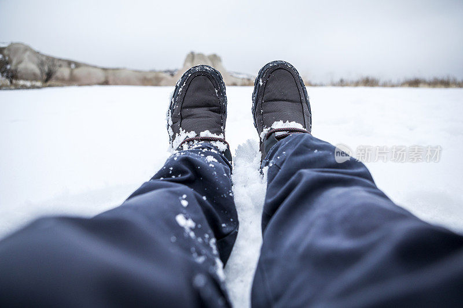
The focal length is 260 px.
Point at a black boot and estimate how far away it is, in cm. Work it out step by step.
Position in the image: (279, 104)
Edge pixels: (263, 159), (281, 60)
Apparent size = √((281 − 263)² + (159 − 60)²) = 101 px
Actual size ≈ 19.0 cm
Depth = focal length × actual size / apparent size = 260 × 19.0 / 101 = 48.9 cm
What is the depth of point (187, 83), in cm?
51.1
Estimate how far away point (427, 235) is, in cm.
17.5
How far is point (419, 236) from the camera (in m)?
0.175
